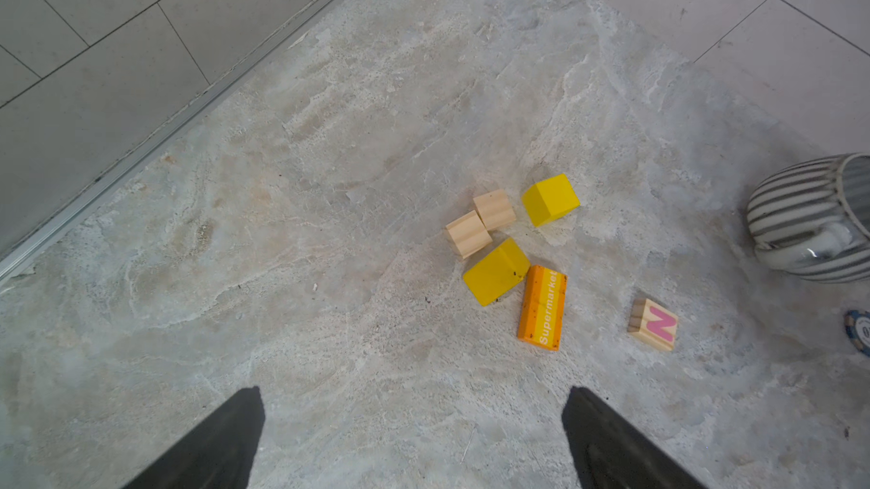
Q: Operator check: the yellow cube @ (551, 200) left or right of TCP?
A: right
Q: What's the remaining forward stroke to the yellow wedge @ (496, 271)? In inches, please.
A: 5.9 in
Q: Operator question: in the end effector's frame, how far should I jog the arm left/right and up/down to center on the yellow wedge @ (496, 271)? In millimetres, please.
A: right: 67 mm and down: 62 mm
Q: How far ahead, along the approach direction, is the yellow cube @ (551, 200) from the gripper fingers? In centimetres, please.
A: 18.7 cm
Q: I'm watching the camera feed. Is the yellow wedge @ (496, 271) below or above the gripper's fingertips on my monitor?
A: above
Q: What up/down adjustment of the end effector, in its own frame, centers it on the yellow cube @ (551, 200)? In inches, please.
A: down: 0.9 in
